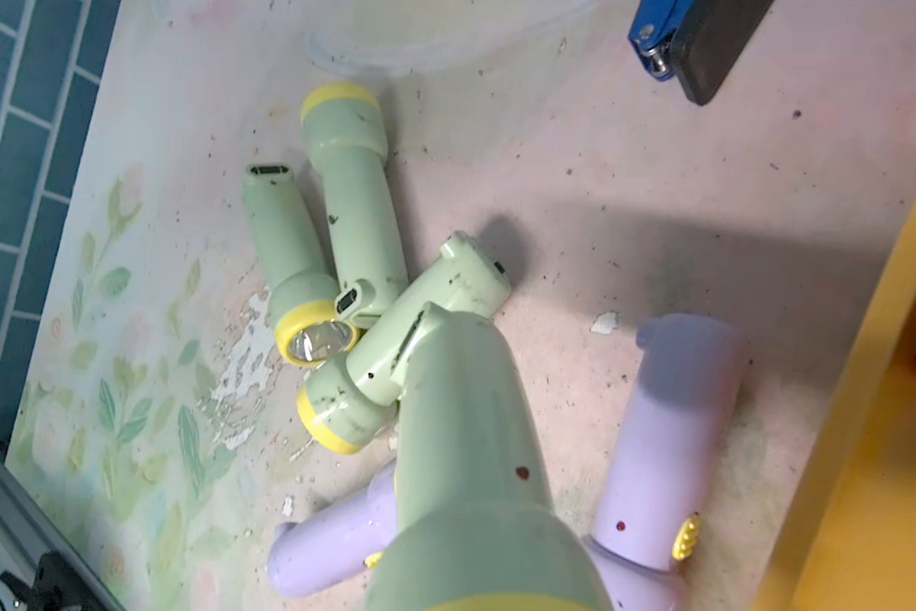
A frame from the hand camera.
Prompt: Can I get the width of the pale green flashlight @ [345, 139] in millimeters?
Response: 35 millimetres.

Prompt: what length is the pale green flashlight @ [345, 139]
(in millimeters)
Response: 124 millimetres.

